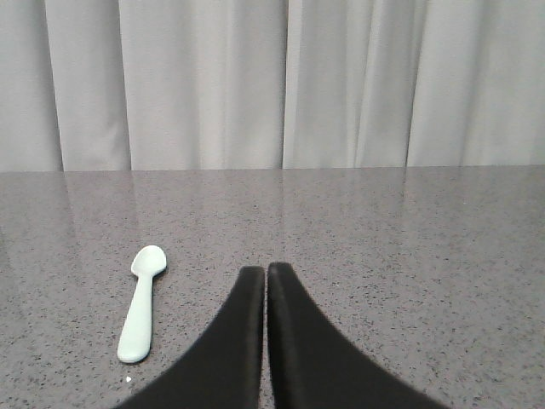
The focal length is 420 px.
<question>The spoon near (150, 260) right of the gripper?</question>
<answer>No.</answer>
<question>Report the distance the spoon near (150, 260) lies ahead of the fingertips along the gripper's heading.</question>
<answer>25.4 centimeters.</answer>
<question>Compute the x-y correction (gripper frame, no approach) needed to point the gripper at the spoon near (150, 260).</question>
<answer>10.6 centimeters left, then 14.5 centimeters down.</answer>
